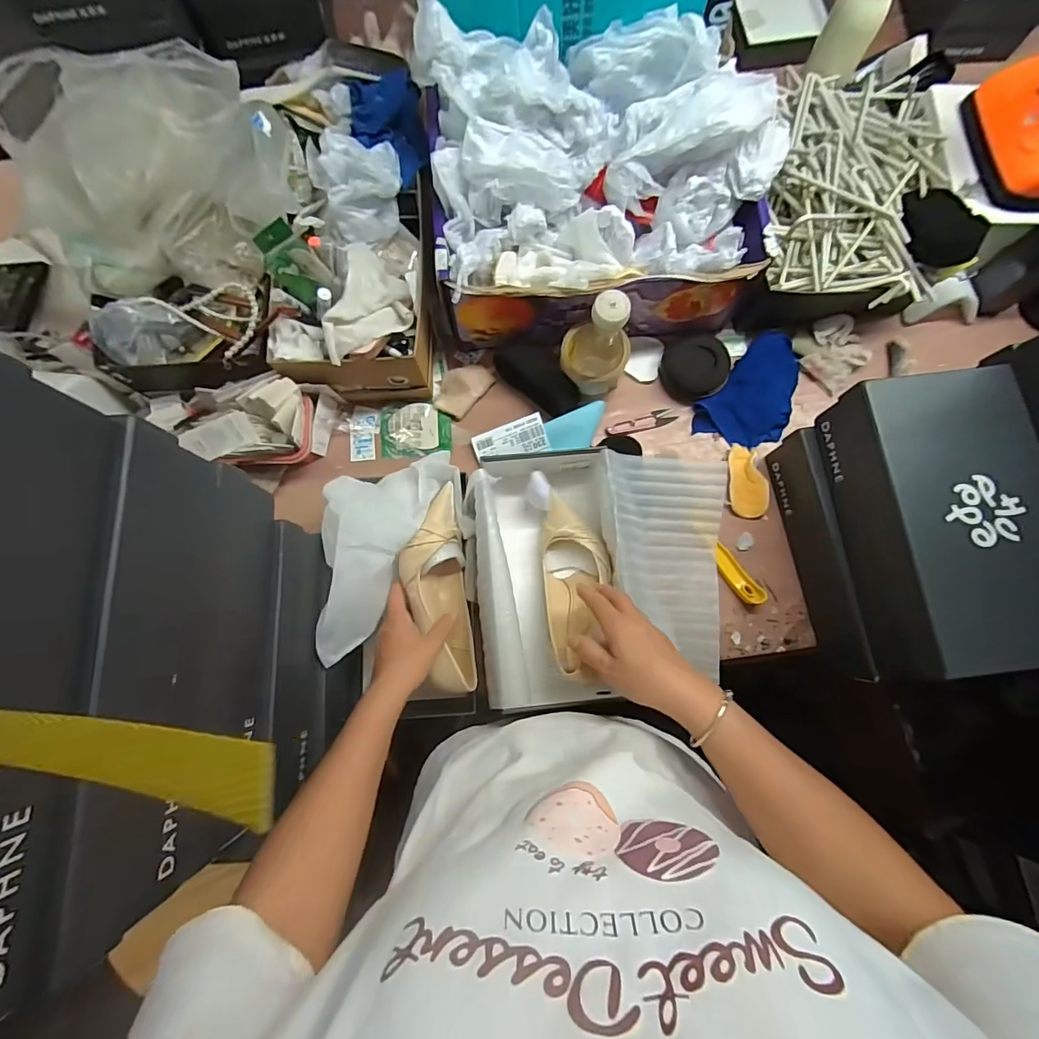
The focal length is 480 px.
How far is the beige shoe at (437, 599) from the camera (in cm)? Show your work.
Edges: (442, 485), (464, 695)
Physical span across the line of sight: about 26.1 cm
Span in the image = sqrt((464 - 442)^2 + (695 - 485)^2) = 211 px
Distance = focal length * physical span / span in the image = 480 * 26.1 / 211 = 59.4 cm
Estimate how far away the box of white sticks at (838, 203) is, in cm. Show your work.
Edges: (811, 74), (811, 324)
Physical span across the line of sight: about 34.7 cm
Span in the image = 324 - 74 = 250 px
Distance = focal length * physical span / span in the image = 480 * 34.7 / 250 = 66.6 cm
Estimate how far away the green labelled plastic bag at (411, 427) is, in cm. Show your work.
Edges: (379, 431), (452, 431)
Physical span across the line of sight: about 10.3 cm
Span in the image = 452 - 379 = 73 px
Distance = focal length * physical span / span in the image = 480 * 10.3 / 73 = 67.7 cm
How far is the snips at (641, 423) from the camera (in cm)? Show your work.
Edges: (604, 432), (678, 414)
Physical span across the line of sight: about 10.9 cm
Span in the image = sqrt((678 - 604)^2 + (432 - 414)^2) = 76 px
Distance = focal length * physical span / span in the image = 480 * 10.9 / 76 = 68.8 cm
